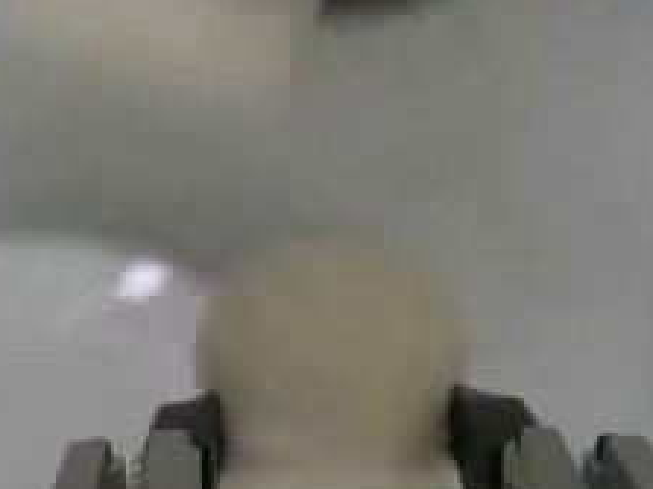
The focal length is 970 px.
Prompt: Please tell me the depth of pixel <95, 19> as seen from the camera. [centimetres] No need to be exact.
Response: It's roughly 26 centimetres from the lens.

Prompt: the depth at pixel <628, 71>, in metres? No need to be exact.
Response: Close to 0.55 metres.

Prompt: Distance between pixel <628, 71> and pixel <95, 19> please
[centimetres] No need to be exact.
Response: Estimated: 38 centimetres.

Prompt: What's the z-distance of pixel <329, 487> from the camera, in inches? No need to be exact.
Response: Around 8 inches.

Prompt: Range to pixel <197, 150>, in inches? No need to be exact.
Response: Roughly 18 inches.

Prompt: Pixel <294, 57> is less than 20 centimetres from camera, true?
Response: Nope

